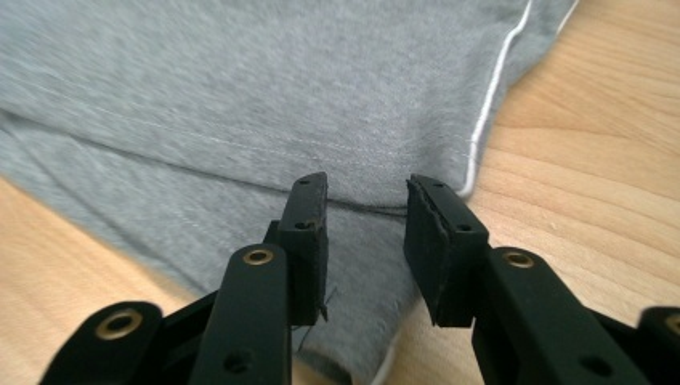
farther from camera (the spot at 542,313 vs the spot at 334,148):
spot at 334,148
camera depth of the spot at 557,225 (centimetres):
12.1
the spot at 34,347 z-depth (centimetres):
10.1
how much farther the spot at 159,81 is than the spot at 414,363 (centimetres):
4.2
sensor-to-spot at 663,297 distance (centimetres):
11.1
